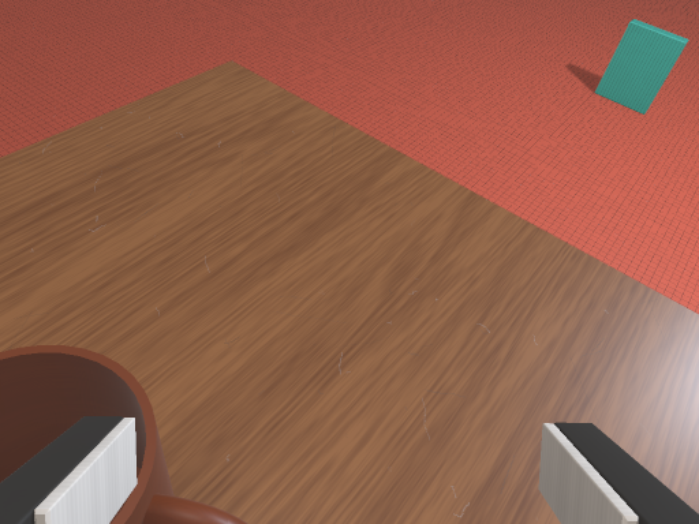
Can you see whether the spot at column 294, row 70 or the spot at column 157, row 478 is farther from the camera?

I think the spot at column 294, row 70.

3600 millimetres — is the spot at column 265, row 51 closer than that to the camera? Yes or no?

yes

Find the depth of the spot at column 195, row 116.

The depth is 422 millimetres.

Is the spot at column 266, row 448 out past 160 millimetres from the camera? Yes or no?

yes

